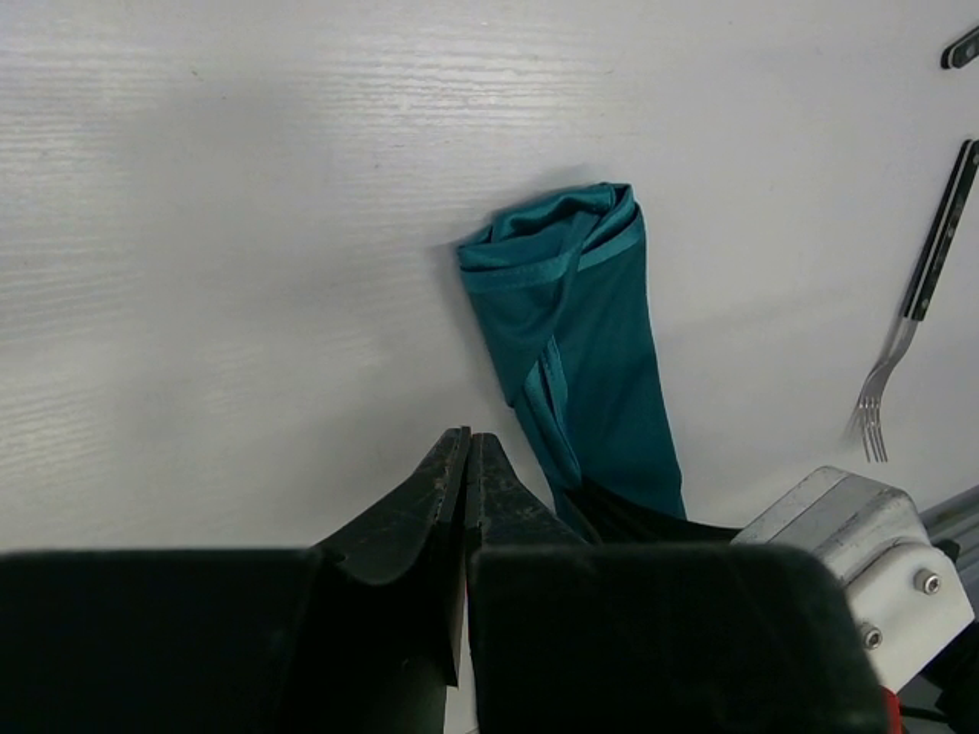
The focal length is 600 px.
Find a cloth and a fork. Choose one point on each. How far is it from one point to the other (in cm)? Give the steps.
Cloth: at (556, 271), depth ≈ 24.0 cm
Fork: at (865, 421), depth ≈ 42.2 cm
Gap across the image ≈ 25.0 cm
Depth gap = 42.2 - 24.0 = 18.2 cm
Total distance = √(gap across the image² + depth gap²) = √(25.0² + 18.2²) = 30.9 cm
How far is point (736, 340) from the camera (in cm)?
33.4
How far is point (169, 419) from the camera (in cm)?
21.2
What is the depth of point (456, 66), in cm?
21.8
